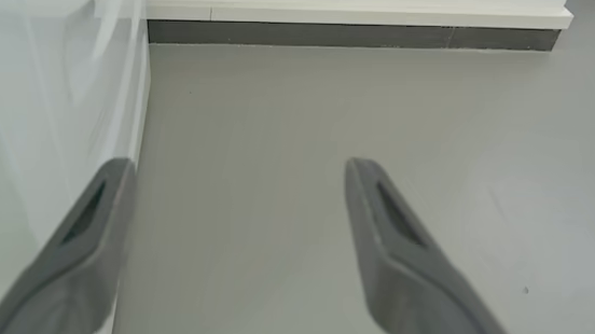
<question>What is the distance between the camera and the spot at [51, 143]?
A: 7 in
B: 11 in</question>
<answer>B</answer>
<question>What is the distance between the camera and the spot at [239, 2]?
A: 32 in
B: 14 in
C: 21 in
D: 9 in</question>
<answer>A</answer>
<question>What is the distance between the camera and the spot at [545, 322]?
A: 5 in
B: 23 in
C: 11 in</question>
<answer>B</answer>
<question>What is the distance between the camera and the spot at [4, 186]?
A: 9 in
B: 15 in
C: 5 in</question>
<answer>A</answer>
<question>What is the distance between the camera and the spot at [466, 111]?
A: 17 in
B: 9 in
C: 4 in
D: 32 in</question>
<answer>D</answer>
